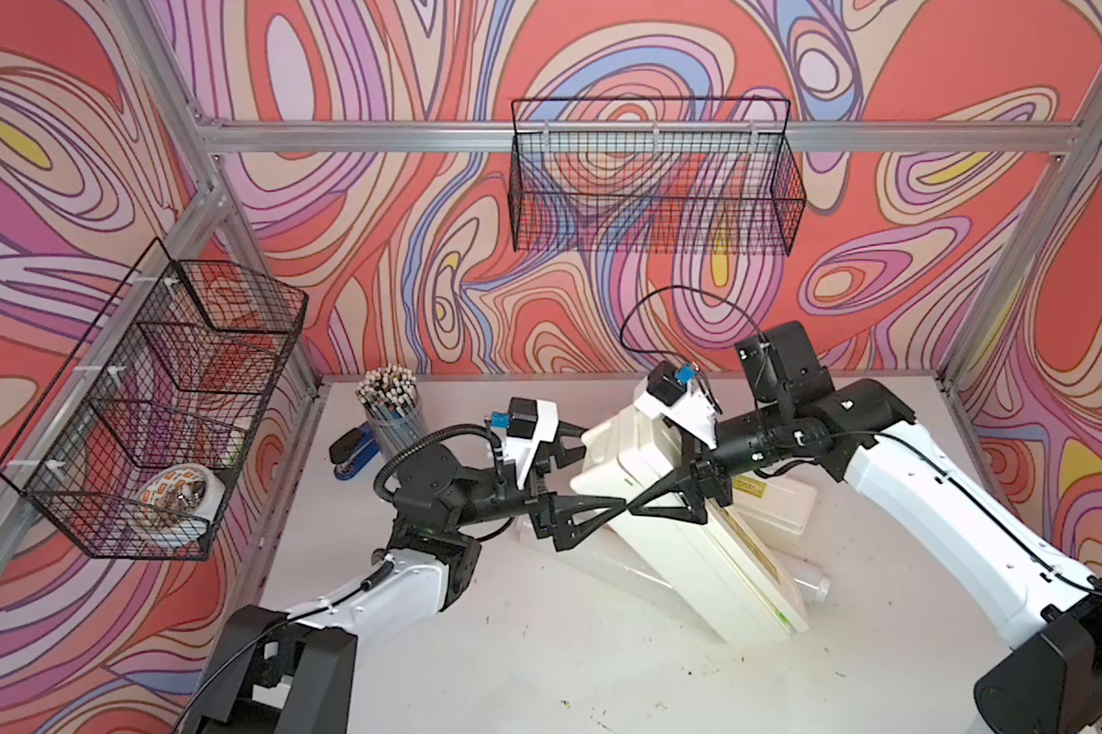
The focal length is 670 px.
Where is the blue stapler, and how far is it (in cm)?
(348, 449), 106.6 cm
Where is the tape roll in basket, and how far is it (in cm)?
(191, 490), 74.3 cm
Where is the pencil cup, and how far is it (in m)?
(389, 397), 0.950 m
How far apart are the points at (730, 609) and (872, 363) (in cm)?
67.3
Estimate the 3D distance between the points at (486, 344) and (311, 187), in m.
0.372
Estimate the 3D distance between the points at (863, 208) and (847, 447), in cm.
63.6
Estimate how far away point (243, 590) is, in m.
1.012
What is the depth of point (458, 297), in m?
1.138
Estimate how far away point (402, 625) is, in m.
0.589
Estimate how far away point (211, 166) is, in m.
0.915
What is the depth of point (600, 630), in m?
0.927
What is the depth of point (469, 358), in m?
1.234
